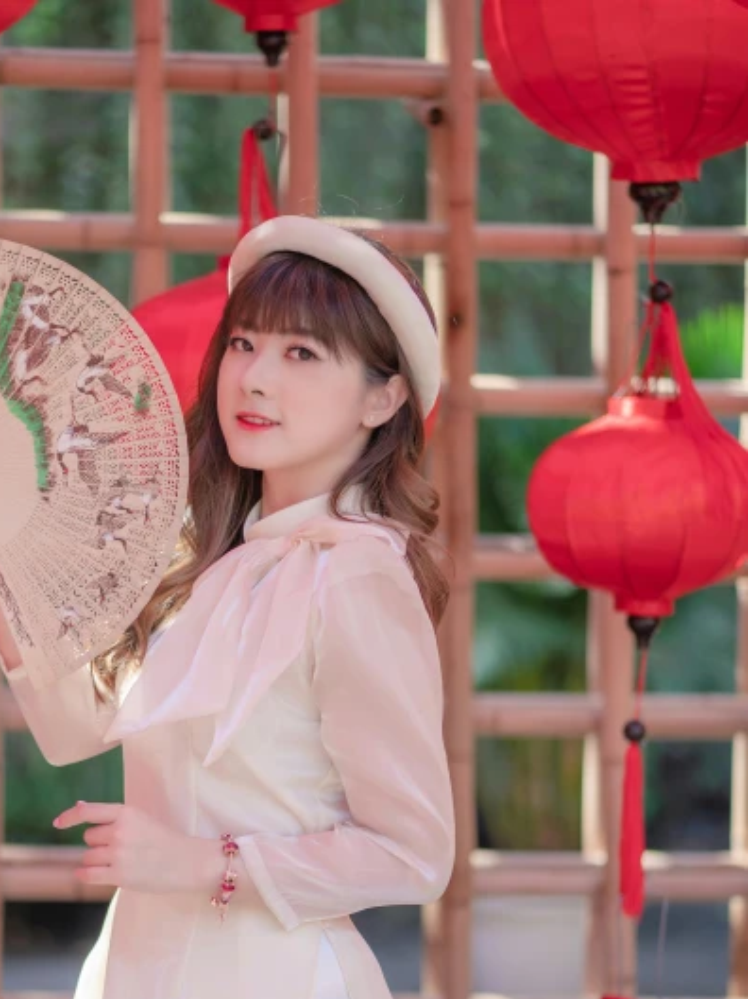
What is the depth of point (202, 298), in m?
3.766
